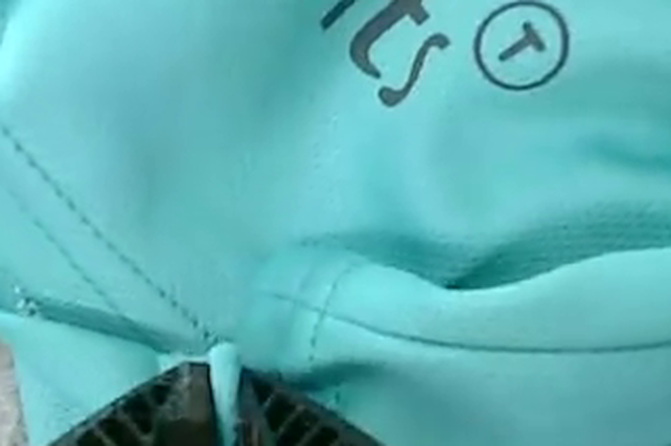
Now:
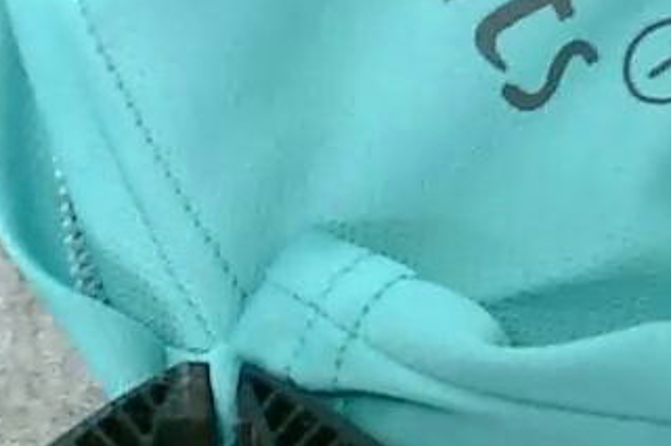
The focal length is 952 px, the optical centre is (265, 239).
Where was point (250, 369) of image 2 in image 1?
moved
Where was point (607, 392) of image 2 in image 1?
out of view
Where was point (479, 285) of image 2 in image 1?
out of view
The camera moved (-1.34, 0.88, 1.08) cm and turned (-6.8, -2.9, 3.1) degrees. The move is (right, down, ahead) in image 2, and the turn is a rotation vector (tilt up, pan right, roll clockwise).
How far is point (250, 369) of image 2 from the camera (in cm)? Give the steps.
Match in image 1: it moved, so can't triangulate
Depth by eye ~ 13.0 cm
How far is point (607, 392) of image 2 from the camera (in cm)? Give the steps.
Match in image 1: out of view, so can't triangulate
Depth by eye ~ 12.1 cm
